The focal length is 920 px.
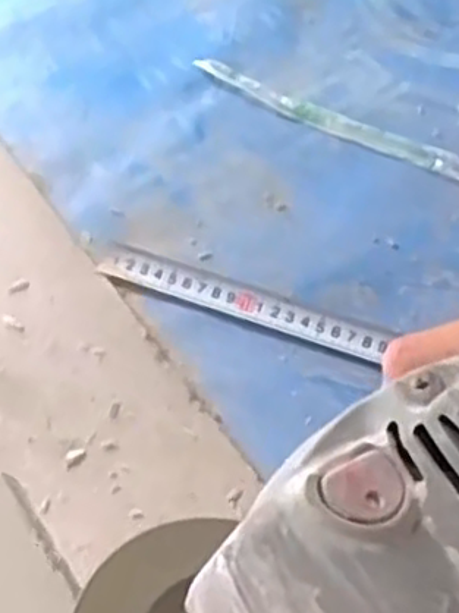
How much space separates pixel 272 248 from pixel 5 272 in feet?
0.58

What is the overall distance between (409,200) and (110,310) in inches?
8.58

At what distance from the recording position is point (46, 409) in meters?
0.54

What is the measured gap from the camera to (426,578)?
0.618 ft

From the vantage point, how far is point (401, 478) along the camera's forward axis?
0.20 m

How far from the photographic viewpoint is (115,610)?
219 millimetres

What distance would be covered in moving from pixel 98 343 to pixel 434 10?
392mm

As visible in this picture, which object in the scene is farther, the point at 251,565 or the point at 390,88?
the point at 390,88

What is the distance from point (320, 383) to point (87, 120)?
0.27 meters

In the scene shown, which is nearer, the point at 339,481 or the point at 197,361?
the point at 339,481

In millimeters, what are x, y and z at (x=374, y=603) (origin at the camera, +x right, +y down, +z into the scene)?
(29, 59, 183)

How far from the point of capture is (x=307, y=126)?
2.188 ft

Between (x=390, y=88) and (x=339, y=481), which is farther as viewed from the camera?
(x=390, y=88)

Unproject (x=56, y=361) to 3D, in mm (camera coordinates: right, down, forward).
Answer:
(-106, 33, 560)

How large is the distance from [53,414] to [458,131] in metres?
0.35

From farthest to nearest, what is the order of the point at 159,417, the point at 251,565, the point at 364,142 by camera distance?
the point at 364,142 > the point at 159,417 > the point at 251,565

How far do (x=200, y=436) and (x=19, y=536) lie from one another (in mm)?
300

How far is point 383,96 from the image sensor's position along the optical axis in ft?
2.24

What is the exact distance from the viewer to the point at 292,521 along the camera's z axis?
0.19 m

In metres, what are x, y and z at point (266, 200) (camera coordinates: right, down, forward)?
(0.025, -0.074, 0.634)

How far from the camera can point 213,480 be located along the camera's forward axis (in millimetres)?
514

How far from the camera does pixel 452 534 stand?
0.19m

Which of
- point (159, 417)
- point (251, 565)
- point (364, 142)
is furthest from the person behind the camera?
point (364, 142)
